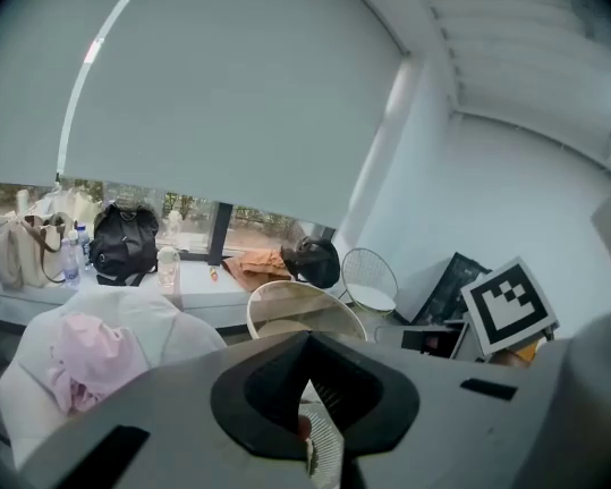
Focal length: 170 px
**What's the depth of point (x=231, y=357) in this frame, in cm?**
6.9cm.

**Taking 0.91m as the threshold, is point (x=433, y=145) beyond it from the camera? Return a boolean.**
True

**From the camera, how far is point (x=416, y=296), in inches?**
70.9in.

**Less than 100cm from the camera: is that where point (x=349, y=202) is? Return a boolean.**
False

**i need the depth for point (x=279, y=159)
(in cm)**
87.6cm.

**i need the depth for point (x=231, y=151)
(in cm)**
72.2cm.

